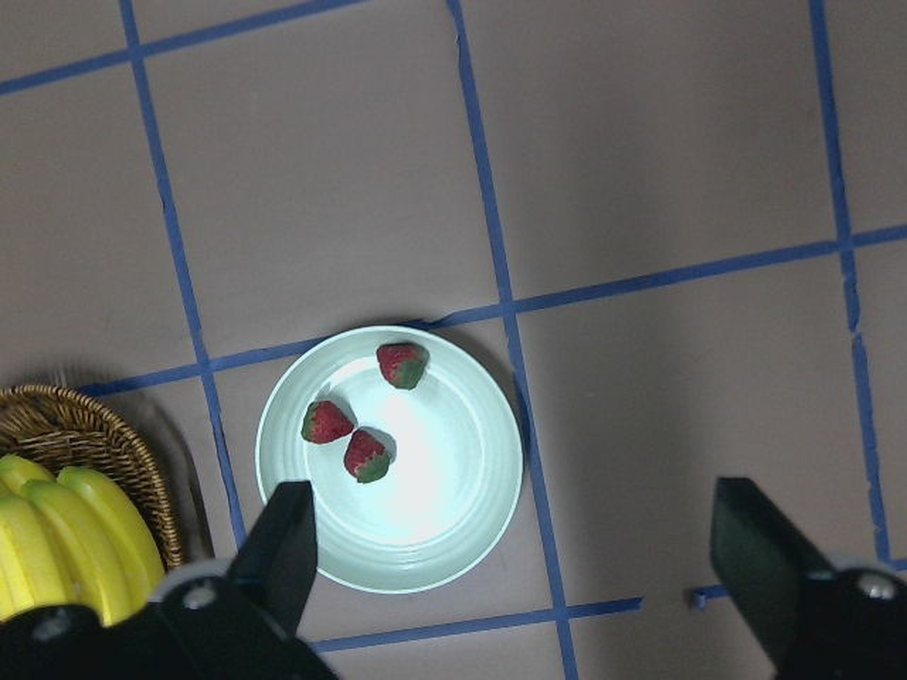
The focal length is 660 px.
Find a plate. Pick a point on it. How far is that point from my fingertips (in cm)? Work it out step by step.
Where the fingertips would meet: at (512, 498), depth ≈ 15.9 cm
Plate: at (407, 531), depth ≈ 50.3 cm
Ahead = object depth − fingertip depth = 50.3 − 15.9 = 34.4 cm
Right of the fingertips ≈ -5.5 cm
Down from the fingertips ≈ 10.9 cm
Distance = √(ahead² + right² + down²) = √(34.4² + (-5.5)² + 10.9²) = 36.5 cm
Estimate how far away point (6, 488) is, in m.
0.466
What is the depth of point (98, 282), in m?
0.508
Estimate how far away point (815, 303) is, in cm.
46.5
